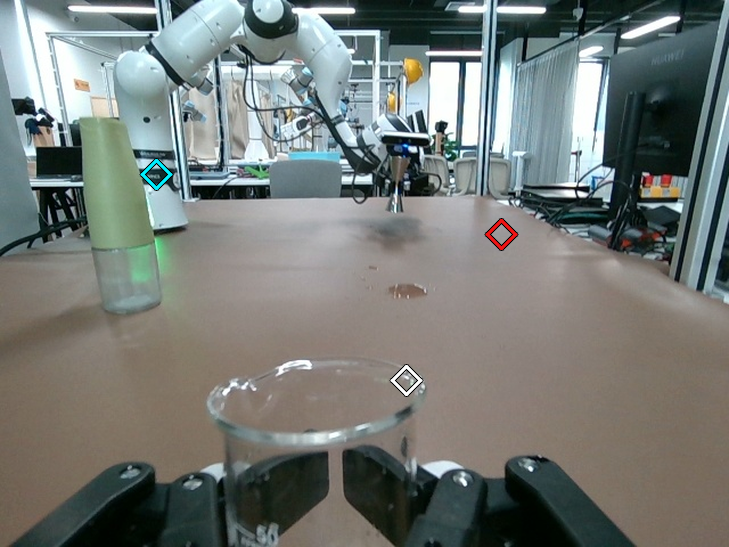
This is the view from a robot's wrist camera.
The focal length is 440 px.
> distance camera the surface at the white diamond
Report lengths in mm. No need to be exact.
around 136 mm
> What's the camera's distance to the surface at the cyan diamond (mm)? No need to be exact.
around 1016 mm
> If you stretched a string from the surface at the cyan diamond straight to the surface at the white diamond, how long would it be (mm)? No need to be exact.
around 1046 mm
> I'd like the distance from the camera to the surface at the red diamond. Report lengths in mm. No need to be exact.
around 1037 mm
